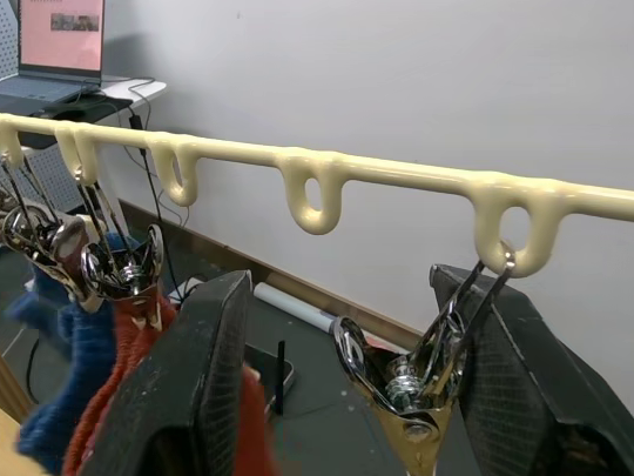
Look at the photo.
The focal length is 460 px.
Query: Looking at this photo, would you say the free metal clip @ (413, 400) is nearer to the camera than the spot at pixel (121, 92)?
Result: Yes.
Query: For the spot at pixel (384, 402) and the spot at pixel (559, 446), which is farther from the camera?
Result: spot at pixel (384, 402)
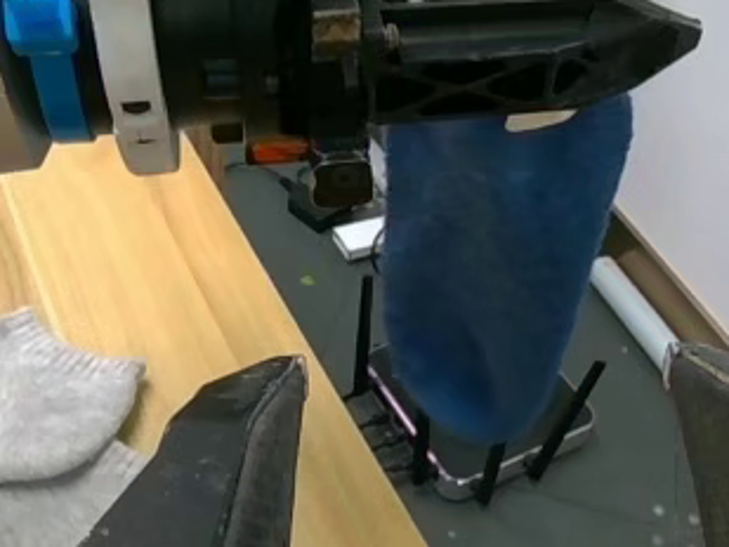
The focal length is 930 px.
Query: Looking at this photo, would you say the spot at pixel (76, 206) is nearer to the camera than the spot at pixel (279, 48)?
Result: No.
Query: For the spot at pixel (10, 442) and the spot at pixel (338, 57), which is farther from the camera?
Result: spot at pixel (10, 442)
